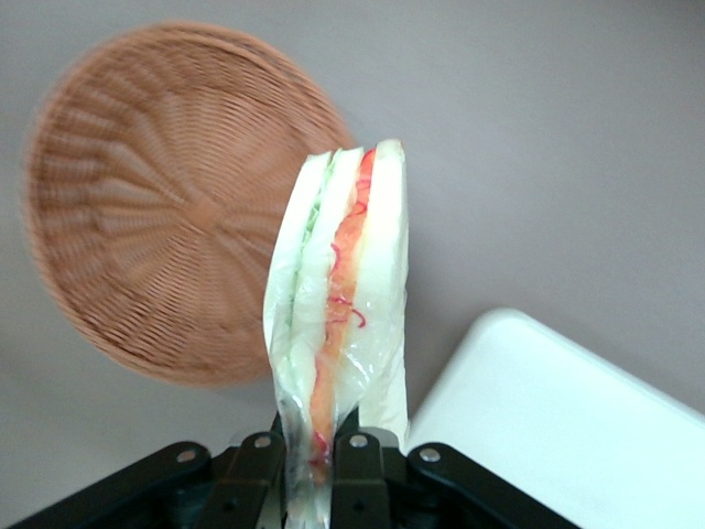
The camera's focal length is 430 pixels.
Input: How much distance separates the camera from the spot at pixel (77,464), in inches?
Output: Depth: 18.0 in.
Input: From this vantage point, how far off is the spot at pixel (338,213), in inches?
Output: It's 6.1 in away.
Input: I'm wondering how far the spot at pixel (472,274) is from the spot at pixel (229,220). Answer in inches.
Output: I get 8.9 in.
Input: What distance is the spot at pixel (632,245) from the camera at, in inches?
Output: Maybe 14.6 in.
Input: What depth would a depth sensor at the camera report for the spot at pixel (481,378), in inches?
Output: Estimated at 15.7 in.
